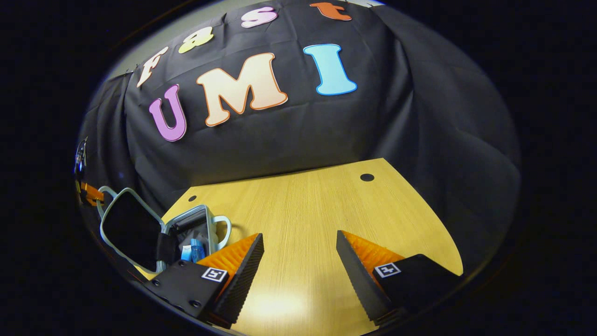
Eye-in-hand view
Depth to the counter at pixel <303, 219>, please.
42.7 centimeters

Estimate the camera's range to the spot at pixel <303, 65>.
44.2 centimeters

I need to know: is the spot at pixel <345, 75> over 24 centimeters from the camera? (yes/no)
Yes

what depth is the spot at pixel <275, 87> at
48.8 centimeters

